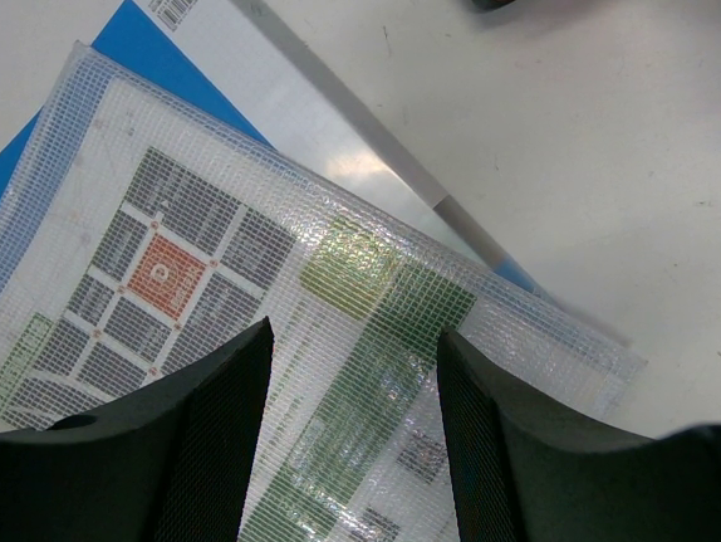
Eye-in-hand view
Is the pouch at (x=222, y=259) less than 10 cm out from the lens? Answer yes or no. No
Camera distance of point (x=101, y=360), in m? 0.259
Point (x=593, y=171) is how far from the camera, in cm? 24.7
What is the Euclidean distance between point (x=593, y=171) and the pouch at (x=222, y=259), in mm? 193
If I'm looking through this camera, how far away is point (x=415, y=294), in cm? 23.4
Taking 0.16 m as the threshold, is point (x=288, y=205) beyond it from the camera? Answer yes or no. Yes
